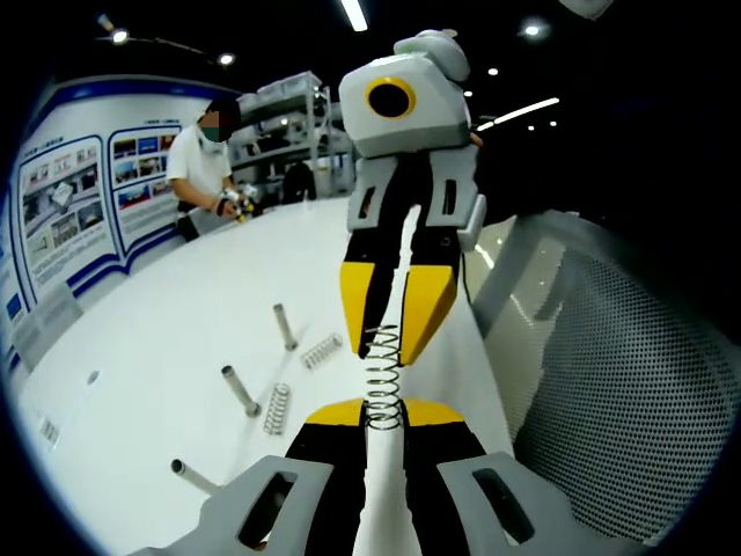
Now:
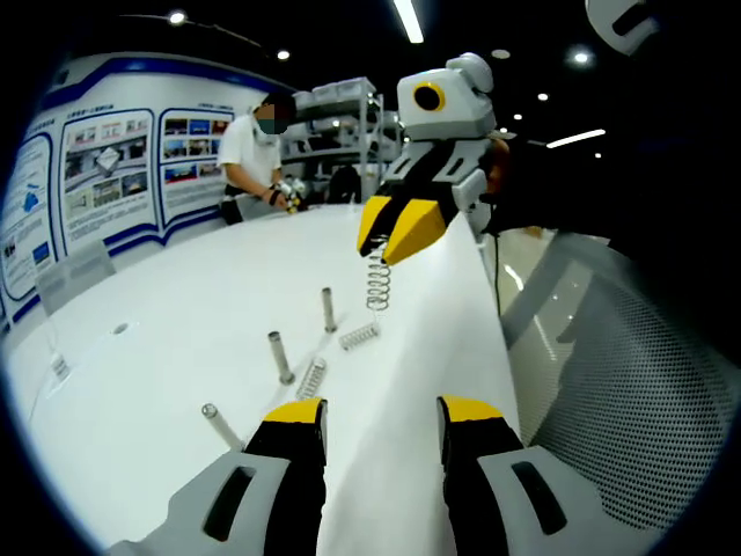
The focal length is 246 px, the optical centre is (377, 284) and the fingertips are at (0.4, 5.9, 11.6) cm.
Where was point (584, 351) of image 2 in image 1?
[567, 330]
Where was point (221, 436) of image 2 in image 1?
[195, 485]
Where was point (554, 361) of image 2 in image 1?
[535, 343]
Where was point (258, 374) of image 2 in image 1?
[224, 411]
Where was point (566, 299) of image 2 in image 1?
[541, 272]
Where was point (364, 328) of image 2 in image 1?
[324, 341]
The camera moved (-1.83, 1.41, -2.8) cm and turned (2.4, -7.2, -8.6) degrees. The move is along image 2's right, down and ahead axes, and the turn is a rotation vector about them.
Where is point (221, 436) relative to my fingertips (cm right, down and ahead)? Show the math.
Match in image 1: (195, 485)
Lens distortion: too large to triangulate
Depth by eye ~ 12.6 cm
Right of the camera ~ -11.2 cm
Down from the camera ~ 10.9 cm
Offset = (right, down, depth) - fingertips = (-11.2, 10.9, 12.6) - (0.4, 5.9, 11.6) = (-11.6, 5.0, 1.0) cm
Between the fingers? no
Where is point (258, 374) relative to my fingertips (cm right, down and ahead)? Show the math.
Match in image 1: (224, 411)
Lens distortion: too large to triangulate
Depth by eye ~ 23.0 cm
Right of the camera ~ -12.7 cm
Down from the camera ~ 9.7 cm
Offset = (right, down, depth) - fingertips = (-12.7, 9.7, 23.0) - (0.4, 5.9, 11.6) = (-13.1, 3.8, 11.4) cm
Between the fingers? no
